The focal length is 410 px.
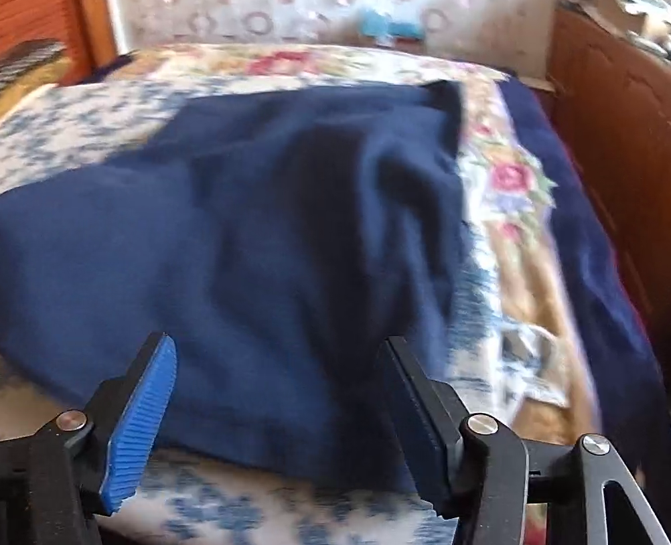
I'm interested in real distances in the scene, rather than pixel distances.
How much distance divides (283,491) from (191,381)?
60 mm

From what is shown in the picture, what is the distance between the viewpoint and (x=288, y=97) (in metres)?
0.290

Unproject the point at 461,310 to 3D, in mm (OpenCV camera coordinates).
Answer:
(69, 21, 220)

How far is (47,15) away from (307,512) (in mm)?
1499

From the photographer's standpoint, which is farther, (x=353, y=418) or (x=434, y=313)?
(x=434, y=313)

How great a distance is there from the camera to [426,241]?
0.662 feet

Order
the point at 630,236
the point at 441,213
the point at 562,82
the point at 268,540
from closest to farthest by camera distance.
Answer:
1. the point at 268,540
2. the point at 441,213
3. the point at 630,236
4. the point at 562,82

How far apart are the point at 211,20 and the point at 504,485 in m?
2.363

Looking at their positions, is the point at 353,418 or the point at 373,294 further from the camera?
the point at 373,294

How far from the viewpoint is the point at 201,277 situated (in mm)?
196

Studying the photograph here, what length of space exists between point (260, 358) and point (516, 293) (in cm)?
49.2

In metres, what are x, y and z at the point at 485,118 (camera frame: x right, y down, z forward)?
(0.409, -0.393, 0.992)

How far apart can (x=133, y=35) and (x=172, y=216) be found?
242.4cm

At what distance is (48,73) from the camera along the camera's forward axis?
17.87 inches

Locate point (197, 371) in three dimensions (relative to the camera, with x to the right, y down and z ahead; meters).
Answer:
(-0.057, 0.043, 0.165)

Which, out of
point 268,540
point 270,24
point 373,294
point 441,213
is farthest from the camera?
point 270,24

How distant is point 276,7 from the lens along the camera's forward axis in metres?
1.793

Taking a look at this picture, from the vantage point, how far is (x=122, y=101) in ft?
1.390

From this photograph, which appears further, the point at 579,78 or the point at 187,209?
the point at 579,78

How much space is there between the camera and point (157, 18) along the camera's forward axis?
1.843m

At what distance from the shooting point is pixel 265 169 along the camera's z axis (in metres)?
0.242

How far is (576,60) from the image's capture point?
57.21 inches
